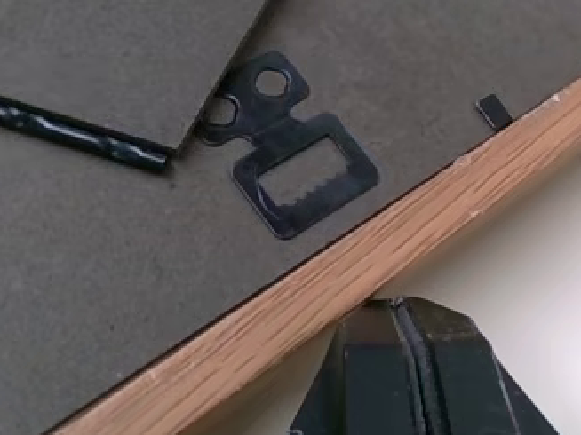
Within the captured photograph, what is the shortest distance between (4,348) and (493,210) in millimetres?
76

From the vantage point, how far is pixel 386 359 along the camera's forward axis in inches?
2.87

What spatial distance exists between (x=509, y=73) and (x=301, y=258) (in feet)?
0.173

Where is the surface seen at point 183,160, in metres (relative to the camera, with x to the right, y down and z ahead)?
(-0.016, -0.009, 0.109)

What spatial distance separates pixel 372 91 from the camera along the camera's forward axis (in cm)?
11.9

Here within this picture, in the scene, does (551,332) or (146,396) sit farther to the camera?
(551,332)

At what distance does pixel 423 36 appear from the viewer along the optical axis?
0.125 m

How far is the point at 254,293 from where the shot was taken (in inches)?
3.79

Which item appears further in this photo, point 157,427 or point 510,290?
point 510,290

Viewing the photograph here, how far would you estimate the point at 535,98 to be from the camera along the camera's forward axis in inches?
4.70

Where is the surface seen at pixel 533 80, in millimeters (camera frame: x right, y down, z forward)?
(42, -24, 121)

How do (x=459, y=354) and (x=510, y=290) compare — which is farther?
(x=510, y=290)

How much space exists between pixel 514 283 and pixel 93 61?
0.286 feet

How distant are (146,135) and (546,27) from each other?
0.075 m

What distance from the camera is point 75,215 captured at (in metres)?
0.104

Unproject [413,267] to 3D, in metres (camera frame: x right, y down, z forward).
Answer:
(0.018, 0.007, 0.103)

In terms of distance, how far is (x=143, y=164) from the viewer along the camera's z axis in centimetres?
10.7

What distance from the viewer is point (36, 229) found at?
0.102 metres

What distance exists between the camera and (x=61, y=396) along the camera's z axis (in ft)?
0.289

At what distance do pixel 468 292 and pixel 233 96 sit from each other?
58 millimetres

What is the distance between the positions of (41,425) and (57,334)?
1.3cm
